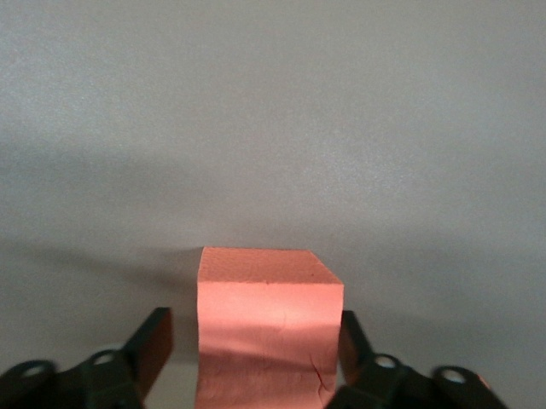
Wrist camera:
how far is it the point at (490,109) to the point at (475,78)
(in metres)
Answer: 0.020m
What is the true 3D distance from the point at (524,359) to the point at (108,100)? (in metres)
Answer: 0.292m
Which is nearest the camera out of the point at (52,204) and the point at (475,78)?
Answer: the point at (52,204)
Let me know the depth of the point at (397,221). (in metres)
Answer: 0.191m
I want to know how far the point at (215,227) is from the camera. (in metres)
Answer: 0.175m
